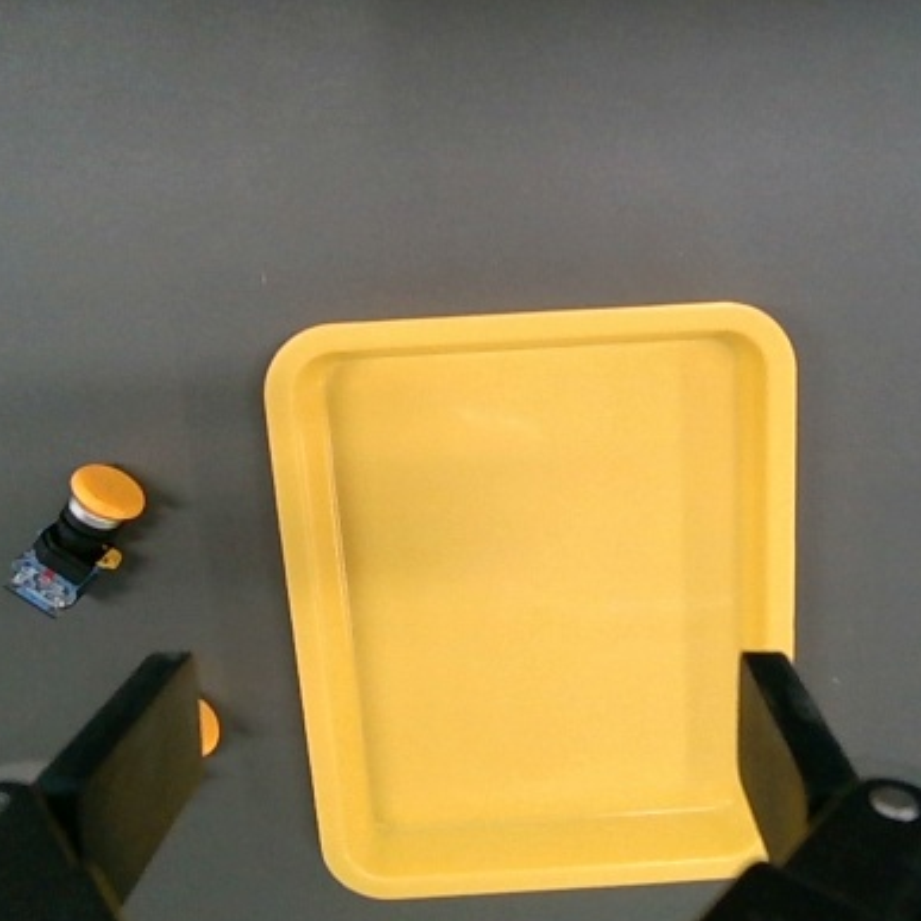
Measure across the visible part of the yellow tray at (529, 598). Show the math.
True size ≈ 26.4 cm
Edge pixels: (290, 615), (796, 587)
Size in the image = √((796 - 290)² + (615 - 587)²) = 507 px
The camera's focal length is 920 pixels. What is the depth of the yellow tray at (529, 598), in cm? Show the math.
Depth = focal length × true size / size in the image = 920 × 26.4 / 507 = 47.9 cm
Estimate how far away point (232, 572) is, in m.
0.509
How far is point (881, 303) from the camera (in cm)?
47.7
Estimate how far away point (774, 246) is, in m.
0.471
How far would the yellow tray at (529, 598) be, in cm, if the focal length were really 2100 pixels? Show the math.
Depth = focal length × true size / size in the image = 2100 × 26.4 / 507 = 109.3 cm
